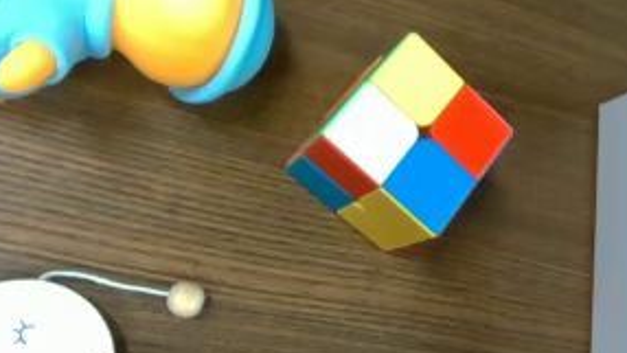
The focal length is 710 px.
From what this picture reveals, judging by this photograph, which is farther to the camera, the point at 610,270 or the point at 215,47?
the point at 610,270

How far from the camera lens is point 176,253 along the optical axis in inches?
10.02

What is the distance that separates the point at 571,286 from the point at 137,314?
17.4 centimetres

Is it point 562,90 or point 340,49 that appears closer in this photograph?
point 340,49

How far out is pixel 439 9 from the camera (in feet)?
0.992

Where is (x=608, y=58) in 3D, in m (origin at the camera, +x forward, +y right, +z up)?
(0.322, 0.140, 0.057)

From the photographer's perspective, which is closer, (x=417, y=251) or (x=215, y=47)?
(x=215, y=47)

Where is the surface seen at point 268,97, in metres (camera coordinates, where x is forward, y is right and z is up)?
(0.275, -0.015, 0.029)

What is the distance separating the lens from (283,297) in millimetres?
261

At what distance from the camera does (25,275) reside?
0.242m

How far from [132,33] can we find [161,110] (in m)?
0.044

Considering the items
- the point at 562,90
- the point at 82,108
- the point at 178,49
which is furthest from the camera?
the point at 562,90

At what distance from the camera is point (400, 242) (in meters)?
0.252

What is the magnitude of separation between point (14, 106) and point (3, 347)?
0.077 m

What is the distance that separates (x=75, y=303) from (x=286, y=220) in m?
0.074

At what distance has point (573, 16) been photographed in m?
0.322

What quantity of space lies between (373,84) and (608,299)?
0.474 feet

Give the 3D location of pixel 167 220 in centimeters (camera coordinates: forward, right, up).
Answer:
(25.6, -4.8, -1.5)

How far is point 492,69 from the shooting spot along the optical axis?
304mm

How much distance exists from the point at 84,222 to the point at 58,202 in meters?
0.010

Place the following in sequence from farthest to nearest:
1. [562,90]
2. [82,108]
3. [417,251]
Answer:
[562,90] > [417,251] > [82,108]

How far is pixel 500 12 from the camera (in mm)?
311

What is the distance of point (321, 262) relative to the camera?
26.7 centimetres
